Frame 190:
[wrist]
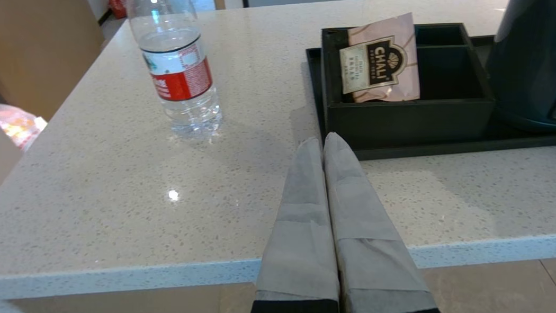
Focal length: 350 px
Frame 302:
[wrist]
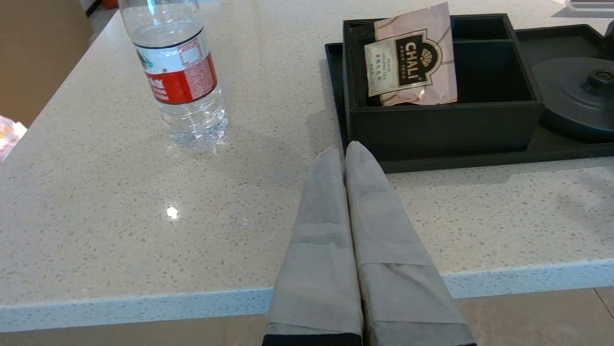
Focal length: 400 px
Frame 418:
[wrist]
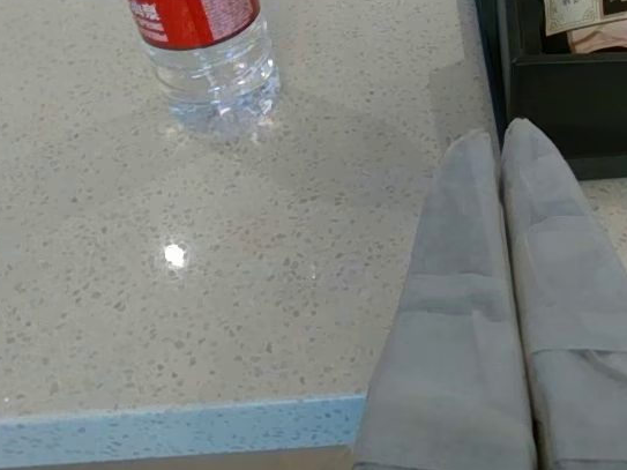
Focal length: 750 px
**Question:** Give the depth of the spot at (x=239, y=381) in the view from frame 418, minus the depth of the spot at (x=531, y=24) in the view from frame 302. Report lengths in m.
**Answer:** -0.260

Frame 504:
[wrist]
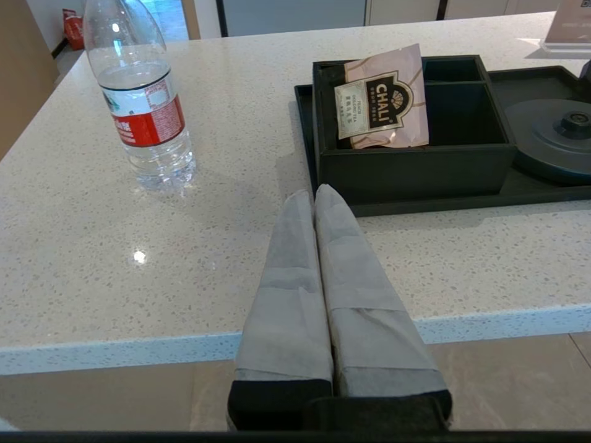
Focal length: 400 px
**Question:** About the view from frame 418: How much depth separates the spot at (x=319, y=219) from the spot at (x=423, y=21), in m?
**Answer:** 0.104

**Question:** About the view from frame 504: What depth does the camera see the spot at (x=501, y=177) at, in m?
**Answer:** 0.360

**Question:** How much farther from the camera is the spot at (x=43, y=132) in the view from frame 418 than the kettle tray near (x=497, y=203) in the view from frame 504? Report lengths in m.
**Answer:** 0.080

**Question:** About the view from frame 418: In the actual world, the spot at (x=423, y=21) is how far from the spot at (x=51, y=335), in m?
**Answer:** 0.284

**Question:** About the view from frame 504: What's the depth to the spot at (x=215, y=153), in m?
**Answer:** 0.455

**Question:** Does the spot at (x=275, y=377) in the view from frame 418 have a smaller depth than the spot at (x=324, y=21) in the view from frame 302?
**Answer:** yes

